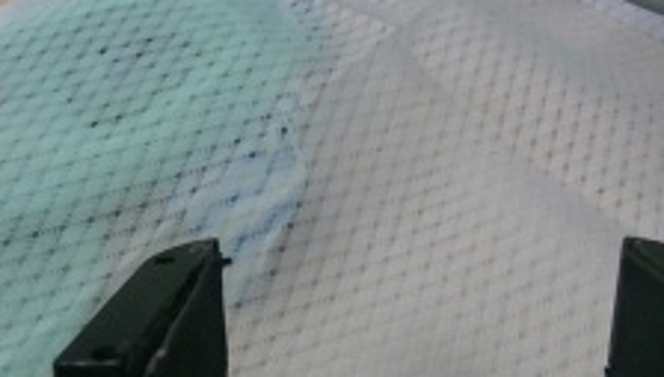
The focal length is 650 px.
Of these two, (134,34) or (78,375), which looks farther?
(134,34)

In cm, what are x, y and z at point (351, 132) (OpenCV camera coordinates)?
(0.7, -1.9, 22.8)

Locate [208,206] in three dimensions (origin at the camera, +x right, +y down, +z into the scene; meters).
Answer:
(-0.037, 0.006, 0.199)

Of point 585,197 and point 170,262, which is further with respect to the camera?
point 585,197

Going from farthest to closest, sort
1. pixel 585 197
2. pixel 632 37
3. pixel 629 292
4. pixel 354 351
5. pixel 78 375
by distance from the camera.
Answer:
pixel 632 37
pixel 585 197
pixel 354 351
pixel 629 292
pixel 78 375

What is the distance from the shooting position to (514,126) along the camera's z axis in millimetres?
231

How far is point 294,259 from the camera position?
7.73 inches

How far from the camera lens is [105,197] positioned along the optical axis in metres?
0.194

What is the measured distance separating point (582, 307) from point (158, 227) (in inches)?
5.01

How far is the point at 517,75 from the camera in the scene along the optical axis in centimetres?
24.8

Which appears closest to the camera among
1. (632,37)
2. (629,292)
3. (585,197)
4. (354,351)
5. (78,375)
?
(78,375)

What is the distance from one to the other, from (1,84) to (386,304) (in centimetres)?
14.2

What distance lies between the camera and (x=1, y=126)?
0.204 m

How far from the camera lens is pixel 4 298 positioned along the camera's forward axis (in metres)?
0.178

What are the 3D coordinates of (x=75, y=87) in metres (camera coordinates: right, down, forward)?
(-0.081, -0.032, 0.213)

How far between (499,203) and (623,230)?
4.0 centimetres

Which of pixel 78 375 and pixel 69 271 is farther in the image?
pixel 69 271

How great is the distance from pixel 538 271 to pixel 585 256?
0.66 inches

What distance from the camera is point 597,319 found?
0.591 feet

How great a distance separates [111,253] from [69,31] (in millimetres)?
87

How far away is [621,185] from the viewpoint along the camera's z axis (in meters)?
0.213

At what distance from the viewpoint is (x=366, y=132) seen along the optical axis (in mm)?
228

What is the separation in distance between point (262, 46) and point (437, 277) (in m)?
0.102
